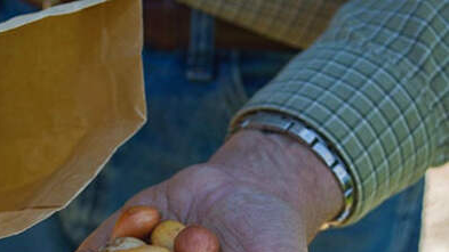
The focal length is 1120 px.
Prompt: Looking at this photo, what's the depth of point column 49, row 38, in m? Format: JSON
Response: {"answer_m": 0.595}

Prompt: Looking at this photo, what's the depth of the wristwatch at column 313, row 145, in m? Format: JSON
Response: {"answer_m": 0.562}

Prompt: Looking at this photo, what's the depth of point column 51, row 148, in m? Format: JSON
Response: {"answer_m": 0.620}

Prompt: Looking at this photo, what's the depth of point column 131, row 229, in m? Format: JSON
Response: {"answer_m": 0.562}

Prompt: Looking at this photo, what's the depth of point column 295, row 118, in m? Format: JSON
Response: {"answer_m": 0.567}

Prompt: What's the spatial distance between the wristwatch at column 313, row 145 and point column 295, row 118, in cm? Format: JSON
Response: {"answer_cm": 1.7}

